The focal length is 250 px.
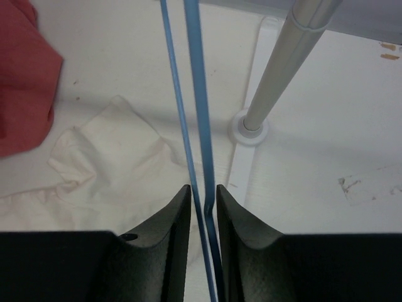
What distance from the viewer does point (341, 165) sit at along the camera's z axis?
0.39 metres

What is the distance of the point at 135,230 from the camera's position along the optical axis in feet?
0.28

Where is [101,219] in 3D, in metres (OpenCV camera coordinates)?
(-0.143, 0.088, 0.337)

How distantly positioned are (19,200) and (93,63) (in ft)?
0.77

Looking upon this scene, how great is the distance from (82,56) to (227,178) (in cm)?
30.2

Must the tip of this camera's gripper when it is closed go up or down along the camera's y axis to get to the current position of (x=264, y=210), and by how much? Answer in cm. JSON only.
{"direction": "down", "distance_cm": 6.6}

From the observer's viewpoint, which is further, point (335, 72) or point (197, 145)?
point (335, 72)

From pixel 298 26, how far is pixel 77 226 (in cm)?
33.5

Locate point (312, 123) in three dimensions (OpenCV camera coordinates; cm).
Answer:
(17.0, -5.0, 39.5)

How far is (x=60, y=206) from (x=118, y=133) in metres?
0.13

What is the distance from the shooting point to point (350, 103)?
15.85 inches

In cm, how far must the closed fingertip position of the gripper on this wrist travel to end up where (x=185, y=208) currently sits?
3.1

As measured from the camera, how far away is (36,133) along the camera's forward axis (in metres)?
0.36

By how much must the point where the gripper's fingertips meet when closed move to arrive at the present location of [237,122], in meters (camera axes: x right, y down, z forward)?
(0.047, -0.066, 0.215)

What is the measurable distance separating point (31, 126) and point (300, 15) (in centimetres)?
38.4

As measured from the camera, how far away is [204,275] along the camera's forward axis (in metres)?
0.35

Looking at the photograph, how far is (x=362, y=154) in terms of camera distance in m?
0.39

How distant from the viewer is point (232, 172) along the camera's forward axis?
358mm

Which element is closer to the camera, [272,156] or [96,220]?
[96,220]

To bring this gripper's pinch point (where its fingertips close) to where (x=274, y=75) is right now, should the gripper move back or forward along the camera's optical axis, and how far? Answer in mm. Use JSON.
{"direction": "forward", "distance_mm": 48}

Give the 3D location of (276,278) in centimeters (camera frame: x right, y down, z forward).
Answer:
(1.3, 2.3, 4.6)

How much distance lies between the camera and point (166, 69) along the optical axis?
15.67 inches

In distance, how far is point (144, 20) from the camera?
0.41 meters

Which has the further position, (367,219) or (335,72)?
(335,72)

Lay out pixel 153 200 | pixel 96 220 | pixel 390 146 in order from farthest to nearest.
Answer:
pixel 390 146 → pixel 153 200 → pixel 96 220

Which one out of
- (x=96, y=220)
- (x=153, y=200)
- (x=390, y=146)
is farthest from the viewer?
(x=390, y=146)

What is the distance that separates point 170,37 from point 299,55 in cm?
29.8
